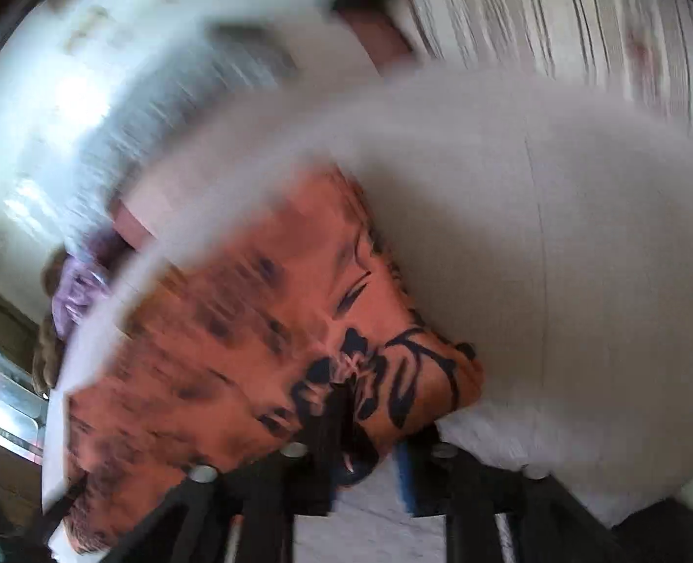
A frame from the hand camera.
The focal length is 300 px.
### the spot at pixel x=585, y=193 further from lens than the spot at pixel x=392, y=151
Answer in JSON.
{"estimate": false}

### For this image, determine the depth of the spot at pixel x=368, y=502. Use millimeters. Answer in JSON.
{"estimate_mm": 103}

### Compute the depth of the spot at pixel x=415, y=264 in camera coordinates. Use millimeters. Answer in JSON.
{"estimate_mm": 170}

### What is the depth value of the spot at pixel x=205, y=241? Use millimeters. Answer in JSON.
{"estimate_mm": 360}

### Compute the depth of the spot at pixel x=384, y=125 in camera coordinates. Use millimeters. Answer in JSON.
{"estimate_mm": 312}

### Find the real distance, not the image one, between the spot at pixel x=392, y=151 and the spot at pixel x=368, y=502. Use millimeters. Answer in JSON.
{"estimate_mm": 271}

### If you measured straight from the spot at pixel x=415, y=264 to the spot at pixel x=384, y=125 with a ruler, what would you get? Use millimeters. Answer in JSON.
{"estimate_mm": 221}

